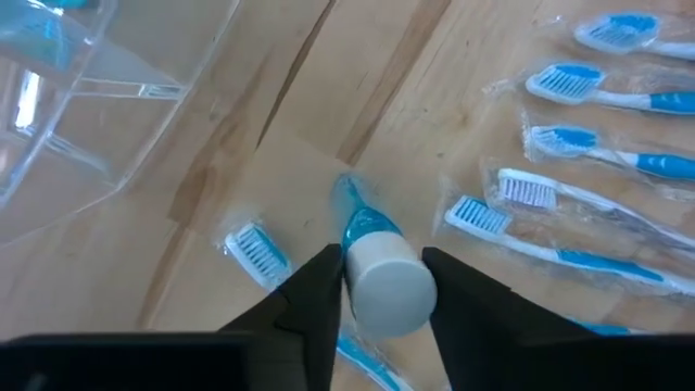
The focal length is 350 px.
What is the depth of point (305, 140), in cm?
16.5
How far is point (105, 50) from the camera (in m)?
0.147
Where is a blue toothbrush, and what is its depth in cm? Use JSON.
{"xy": [563, 141], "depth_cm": 16.5}
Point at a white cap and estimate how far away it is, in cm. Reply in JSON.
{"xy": [392, 288], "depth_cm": 8.7}
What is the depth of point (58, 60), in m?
0.146
